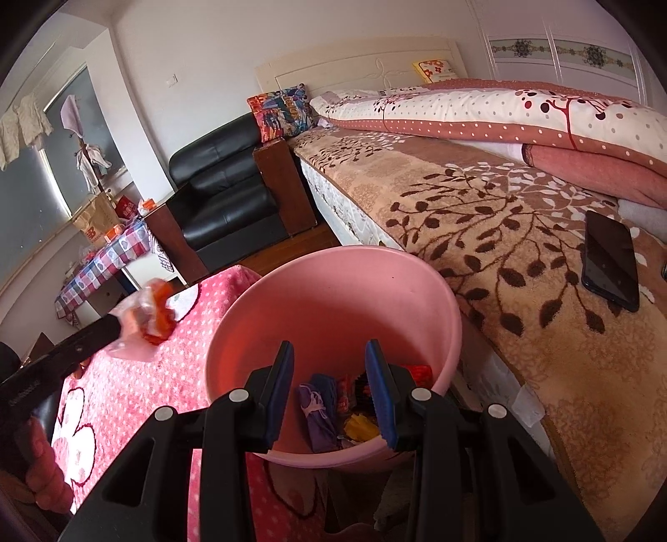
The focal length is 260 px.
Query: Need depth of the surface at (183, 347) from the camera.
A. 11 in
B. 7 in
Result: A.
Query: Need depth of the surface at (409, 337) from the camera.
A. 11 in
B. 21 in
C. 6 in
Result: A.
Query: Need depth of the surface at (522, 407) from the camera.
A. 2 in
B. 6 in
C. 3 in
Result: B.
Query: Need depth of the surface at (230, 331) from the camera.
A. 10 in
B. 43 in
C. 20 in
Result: A.
